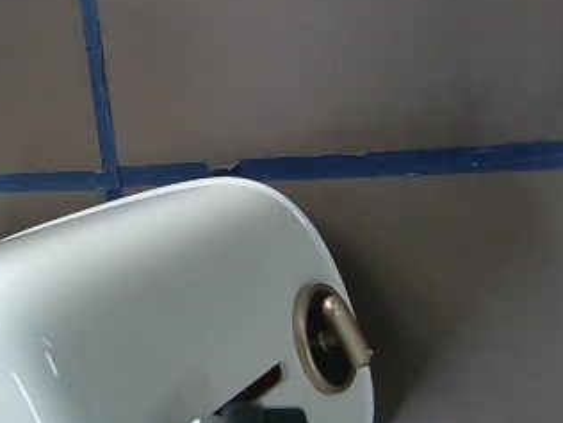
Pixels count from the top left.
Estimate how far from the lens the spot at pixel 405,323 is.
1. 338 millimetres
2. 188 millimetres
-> 1
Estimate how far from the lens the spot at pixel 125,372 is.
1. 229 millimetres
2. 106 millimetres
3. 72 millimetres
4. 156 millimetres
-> 1
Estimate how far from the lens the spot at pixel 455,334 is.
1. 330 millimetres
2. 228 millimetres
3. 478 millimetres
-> 1
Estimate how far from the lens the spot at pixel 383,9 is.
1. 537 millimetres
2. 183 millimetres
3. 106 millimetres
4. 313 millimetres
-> 4
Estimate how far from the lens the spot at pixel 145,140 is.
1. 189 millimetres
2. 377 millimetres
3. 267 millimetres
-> 2
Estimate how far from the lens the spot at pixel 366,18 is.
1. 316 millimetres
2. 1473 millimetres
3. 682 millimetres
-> 1
